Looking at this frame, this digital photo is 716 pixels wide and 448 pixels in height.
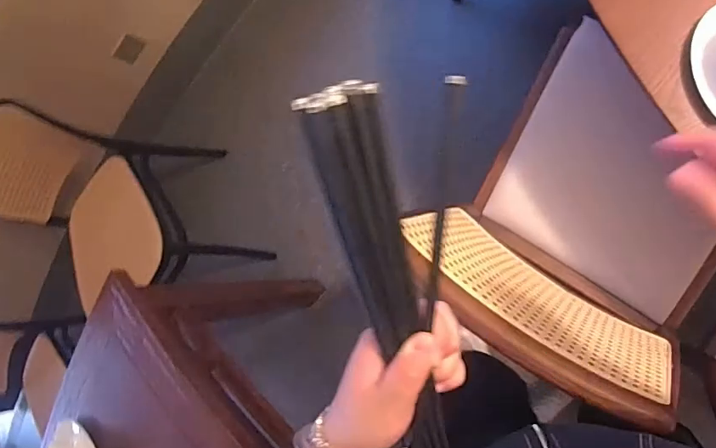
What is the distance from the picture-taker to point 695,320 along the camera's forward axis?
2.700ft

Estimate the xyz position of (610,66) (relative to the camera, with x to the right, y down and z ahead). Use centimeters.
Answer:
(45.2, -29.9, 85.1)

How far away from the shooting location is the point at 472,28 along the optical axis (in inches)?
57.88

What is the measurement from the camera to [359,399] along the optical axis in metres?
0.289

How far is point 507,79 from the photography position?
138.3cm

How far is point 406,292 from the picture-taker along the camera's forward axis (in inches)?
10.67

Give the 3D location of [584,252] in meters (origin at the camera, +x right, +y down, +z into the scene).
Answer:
(0.395, 0.047, 0.855)

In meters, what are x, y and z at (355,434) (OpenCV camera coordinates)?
(-0.005, 0.123, 0.291)

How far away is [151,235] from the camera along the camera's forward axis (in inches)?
48.93

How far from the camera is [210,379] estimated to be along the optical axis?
0.873 metres

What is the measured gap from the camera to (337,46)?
1.760 metres

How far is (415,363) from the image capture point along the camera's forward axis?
0.269m
